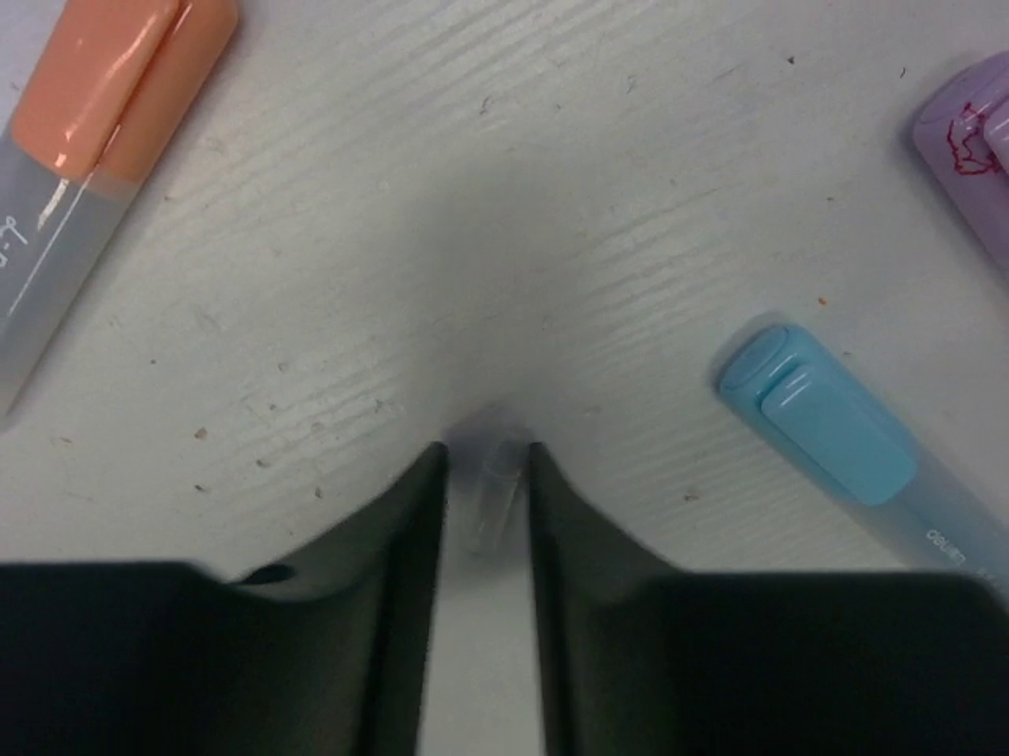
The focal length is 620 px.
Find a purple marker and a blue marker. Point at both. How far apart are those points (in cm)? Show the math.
Purple marker: at (962, 129), depth: about 11.7 cm
Blue marker: at (782, 381), depth: about 13.3 cm
Gap across the image: about 5.6 cm
Depth gap = 13.3 - 11.7 = 1.6 cm
Distance = sqrt(gap across the image^2 + depth gap^2) = sqrt(5.6^2 + 1.6^2) = 5.8 cm
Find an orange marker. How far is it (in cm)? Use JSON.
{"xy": [123, 66], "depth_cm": 10.5}
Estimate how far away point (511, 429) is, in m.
0.149
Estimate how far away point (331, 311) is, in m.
0.138
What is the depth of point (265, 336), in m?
0.140
